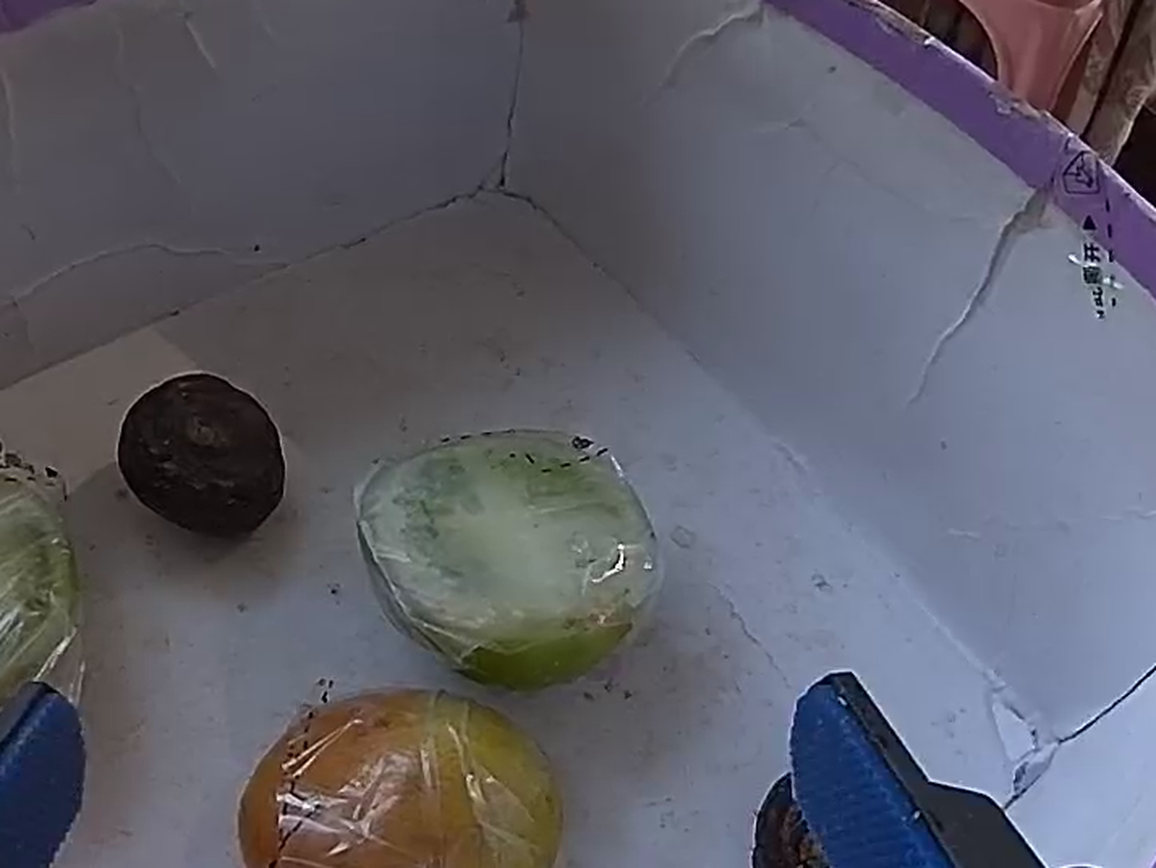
Confirm or deny: the dark round fruit is wider than 3 inches. Format: JSON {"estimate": false}
Report the point-to-point distance between the white box at pixel (842, 394) and the dark round fruit at pixel (203, 451). (in inches) Format: JSON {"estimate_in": 6.1}
